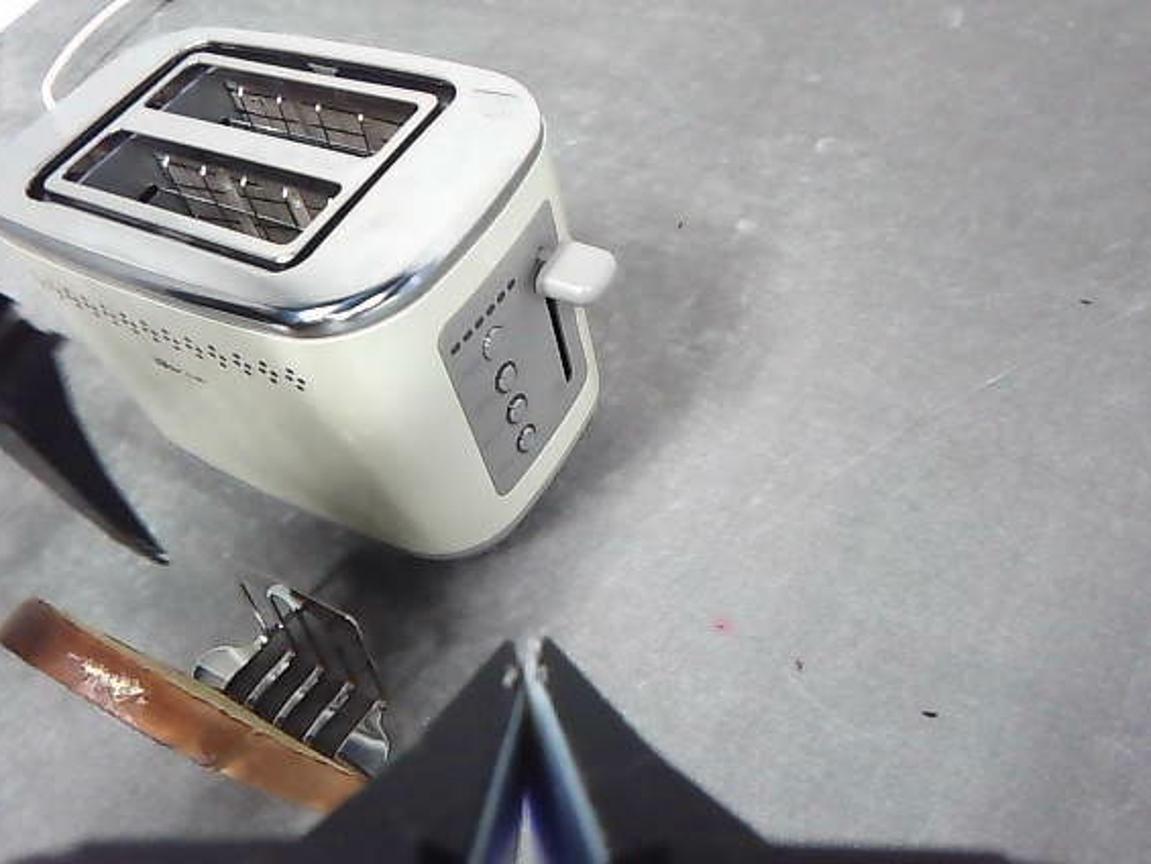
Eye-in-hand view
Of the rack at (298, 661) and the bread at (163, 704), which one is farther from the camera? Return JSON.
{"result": "rack"}
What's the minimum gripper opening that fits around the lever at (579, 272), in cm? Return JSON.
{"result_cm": 2.8}
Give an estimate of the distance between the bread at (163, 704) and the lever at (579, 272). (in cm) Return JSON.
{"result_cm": 21.7}
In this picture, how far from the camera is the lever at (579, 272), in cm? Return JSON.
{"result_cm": 36.4}
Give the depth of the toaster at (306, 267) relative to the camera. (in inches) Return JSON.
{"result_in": 12.8}
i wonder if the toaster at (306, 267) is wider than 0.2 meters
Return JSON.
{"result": true}
